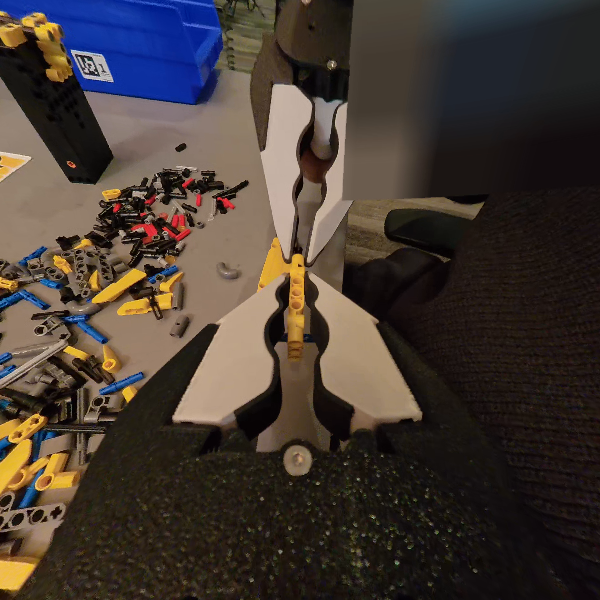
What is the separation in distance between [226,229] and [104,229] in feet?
0.35

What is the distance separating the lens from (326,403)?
0.07 metres

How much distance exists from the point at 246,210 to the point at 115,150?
18.7 centimetres

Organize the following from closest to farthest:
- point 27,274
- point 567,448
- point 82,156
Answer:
point 567,448 → point 27,274 → point 82,156

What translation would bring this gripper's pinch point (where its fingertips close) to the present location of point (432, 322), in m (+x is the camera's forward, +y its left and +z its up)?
(0.045, -0.104, -0.032)

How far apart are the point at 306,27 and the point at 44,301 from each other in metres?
0.25

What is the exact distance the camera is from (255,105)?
0.482 ft

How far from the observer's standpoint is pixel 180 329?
18.2 centimetres

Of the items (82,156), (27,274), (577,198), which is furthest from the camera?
(82,156)

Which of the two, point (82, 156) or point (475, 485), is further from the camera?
point (82, 156)

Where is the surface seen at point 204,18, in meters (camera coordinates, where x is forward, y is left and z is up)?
(0.445, 0.168, 0.498)

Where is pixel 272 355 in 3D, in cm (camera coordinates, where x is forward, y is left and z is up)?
(8.2, 0.9, -1.8)

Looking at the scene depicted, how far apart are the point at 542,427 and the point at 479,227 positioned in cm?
14.9

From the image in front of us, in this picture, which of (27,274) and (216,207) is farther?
(216,207)

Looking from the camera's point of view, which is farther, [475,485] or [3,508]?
[3,508]

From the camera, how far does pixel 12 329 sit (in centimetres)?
17.3

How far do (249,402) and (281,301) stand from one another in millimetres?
51

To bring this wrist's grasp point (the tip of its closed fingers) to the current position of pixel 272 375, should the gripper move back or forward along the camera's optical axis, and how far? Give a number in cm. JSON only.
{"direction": "back", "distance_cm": 7.8}

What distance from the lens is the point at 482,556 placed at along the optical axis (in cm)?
4.0

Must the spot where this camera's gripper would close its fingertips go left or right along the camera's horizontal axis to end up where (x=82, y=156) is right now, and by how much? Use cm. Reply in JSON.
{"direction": "left", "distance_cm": 21.3}

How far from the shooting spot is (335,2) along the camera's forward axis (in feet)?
0.47

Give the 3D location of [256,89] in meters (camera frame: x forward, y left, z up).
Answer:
(0.147, 0.025, 0.123)

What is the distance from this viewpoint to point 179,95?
0.38 m

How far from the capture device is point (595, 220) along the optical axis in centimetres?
13.8

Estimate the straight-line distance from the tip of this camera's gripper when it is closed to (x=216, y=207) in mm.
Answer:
167

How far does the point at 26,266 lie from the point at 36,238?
42mm

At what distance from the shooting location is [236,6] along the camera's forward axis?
3.67 meters
